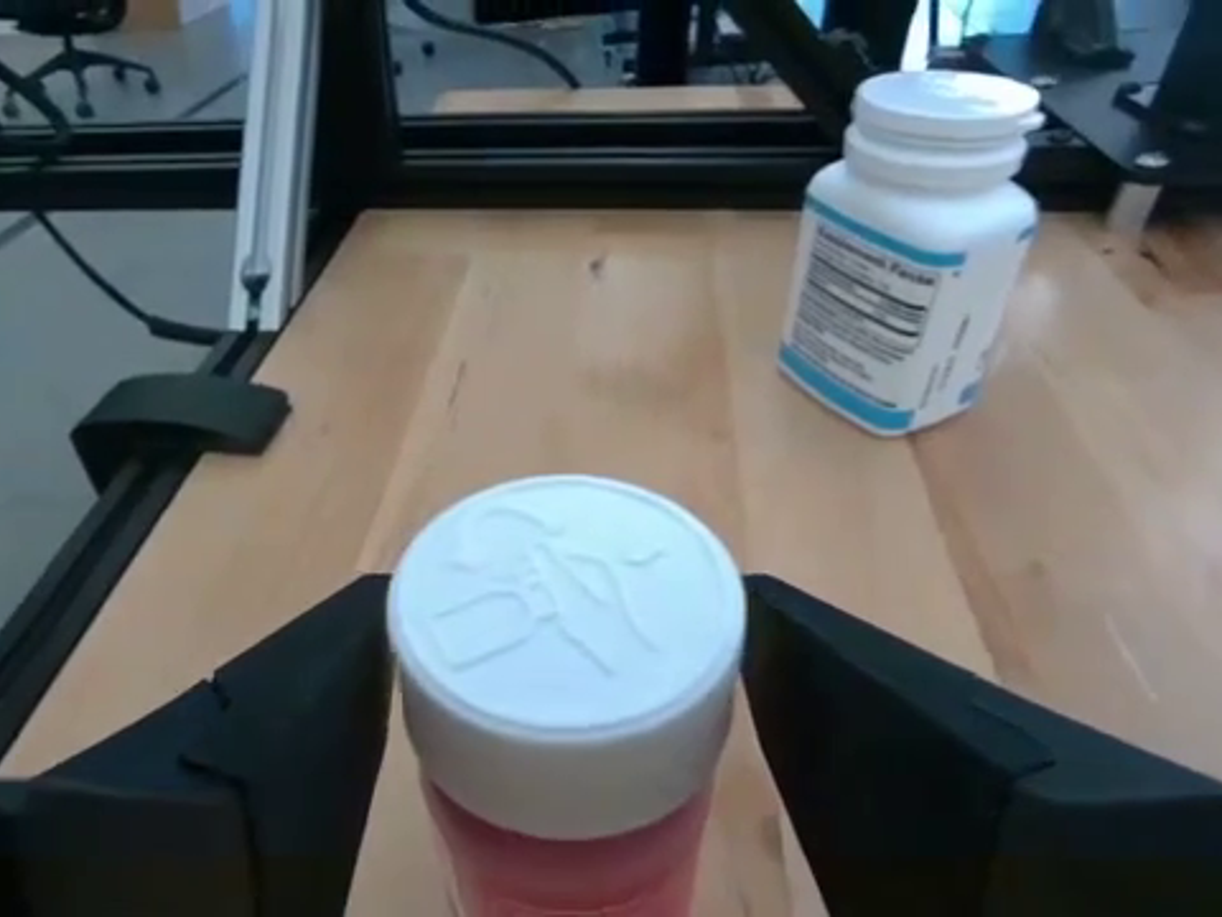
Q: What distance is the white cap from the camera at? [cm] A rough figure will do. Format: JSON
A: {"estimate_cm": 8}
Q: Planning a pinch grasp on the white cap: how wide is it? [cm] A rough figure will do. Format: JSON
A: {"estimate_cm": 3}
